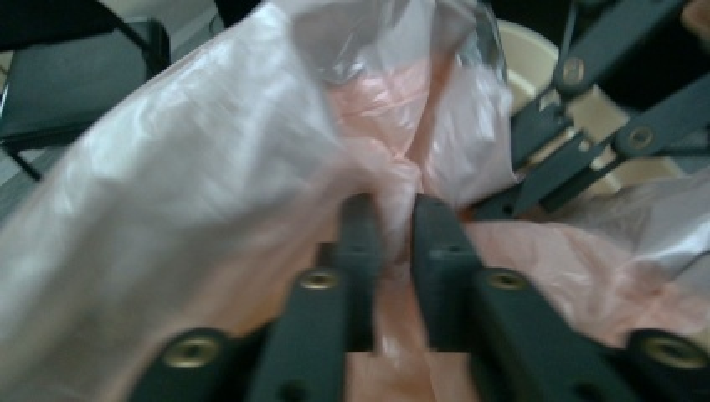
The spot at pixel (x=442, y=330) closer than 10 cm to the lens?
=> yes
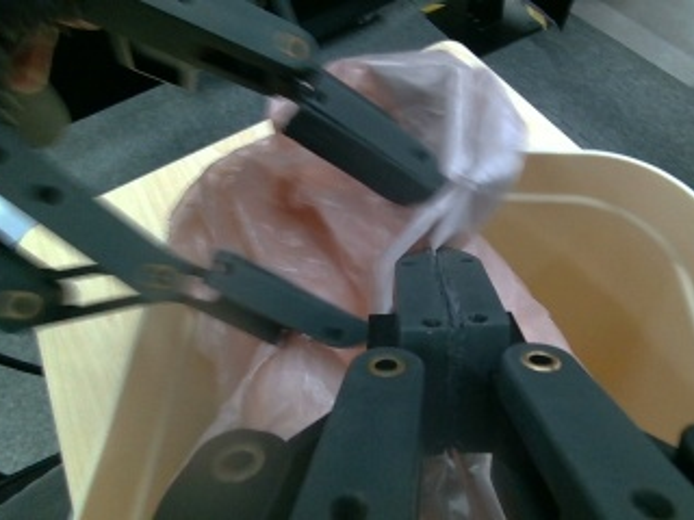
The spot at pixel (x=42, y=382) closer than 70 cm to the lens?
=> no
